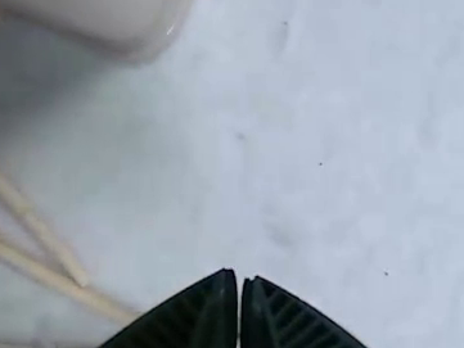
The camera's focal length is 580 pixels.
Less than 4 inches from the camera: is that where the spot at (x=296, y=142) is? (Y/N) N.
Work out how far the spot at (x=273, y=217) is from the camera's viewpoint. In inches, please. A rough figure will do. 7
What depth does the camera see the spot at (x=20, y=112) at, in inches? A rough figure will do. 8
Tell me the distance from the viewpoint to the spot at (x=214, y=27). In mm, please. 182
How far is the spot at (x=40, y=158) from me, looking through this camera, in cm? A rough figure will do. 19
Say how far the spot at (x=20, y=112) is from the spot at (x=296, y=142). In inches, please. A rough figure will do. 3
